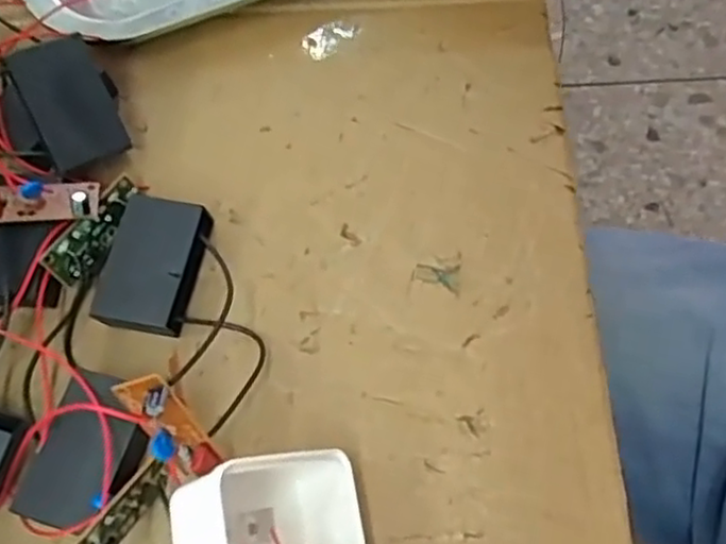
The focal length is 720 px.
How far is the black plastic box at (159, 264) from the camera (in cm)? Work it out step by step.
Endpoints: (171, 199), (131, 330)
Actual span ~ 5.0 cm
Span in pixels = sqrt((171 - 131)**2 + (330 - 199)**2) = 137 px
Depth = focal length * actual span / span in pixels = 720 * 5.0 / 137 = 26.3 cm
